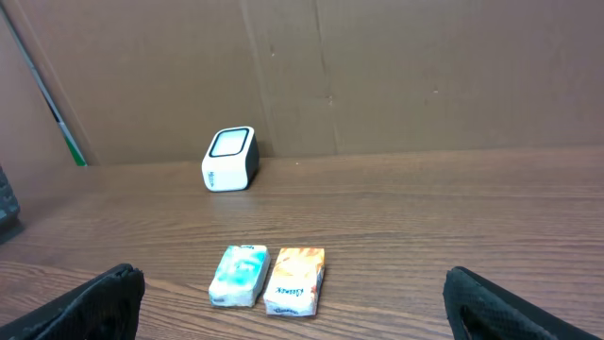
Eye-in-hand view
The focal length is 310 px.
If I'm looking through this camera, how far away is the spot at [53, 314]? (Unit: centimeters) Roughly 6.2 centimeters.
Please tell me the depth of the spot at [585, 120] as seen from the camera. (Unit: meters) Roughly 0.493 meters.
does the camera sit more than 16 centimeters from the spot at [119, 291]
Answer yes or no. No.
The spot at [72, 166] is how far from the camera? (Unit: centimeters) Roughly 94.7 centimeters.
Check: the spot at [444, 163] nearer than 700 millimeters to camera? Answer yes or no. Yes.
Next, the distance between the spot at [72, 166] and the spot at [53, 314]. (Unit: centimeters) Roughly 110.3 centimeters.
